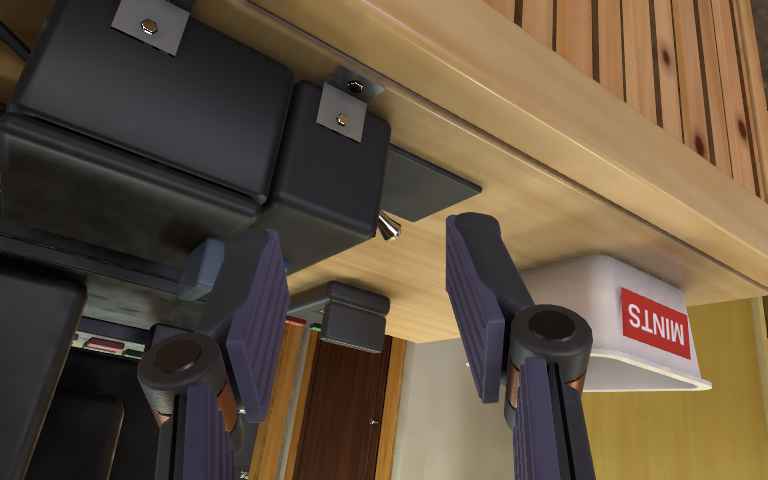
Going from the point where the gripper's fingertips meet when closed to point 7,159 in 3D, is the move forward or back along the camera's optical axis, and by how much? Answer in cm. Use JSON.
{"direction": "forward", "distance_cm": 10.8}

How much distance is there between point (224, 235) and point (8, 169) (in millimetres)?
105

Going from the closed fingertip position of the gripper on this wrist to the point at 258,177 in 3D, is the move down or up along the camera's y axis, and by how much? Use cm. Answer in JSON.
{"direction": "up", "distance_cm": 4.5}

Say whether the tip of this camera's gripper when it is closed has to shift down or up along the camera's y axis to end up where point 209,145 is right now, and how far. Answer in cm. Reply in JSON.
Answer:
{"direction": "up", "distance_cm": 6.0}

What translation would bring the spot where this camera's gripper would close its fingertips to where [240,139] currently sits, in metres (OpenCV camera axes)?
(-0.070, -0.065, 0.142)

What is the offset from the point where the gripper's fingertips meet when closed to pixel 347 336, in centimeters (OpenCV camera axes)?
(-4.2, 11.0, 54.3)

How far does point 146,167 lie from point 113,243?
0.395 feet

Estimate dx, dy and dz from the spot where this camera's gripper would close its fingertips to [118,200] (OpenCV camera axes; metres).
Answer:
(-0.131, -0.033, 0.137)

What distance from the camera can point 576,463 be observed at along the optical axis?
8.3 cm

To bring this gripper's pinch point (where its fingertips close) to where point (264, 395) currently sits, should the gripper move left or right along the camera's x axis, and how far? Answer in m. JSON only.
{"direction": "left", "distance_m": 0.022}

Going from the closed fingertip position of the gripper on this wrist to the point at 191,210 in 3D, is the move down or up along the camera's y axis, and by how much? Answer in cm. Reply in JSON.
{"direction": "up", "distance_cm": 2.7}

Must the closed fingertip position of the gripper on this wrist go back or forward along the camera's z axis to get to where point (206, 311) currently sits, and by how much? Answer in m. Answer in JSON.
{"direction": "back", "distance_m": 0.023}

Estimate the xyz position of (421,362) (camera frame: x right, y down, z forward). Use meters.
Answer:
(0.168, 0.549, 2.390)

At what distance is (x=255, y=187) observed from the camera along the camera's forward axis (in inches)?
10.88

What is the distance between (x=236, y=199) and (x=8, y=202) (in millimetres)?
138

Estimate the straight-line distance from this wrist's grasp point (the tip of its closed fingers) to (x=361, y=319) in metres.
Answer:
0.569

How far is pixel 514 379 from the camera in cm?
10.4

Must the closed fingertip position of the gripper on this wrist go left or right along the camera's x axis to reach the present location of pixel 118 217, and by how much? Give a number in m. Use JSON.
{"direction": "left", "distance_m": 0.143}

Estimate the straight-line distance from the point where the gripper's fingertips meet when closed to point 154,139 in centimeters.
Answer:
16.8

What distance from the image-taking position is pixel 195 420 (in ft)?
0.288
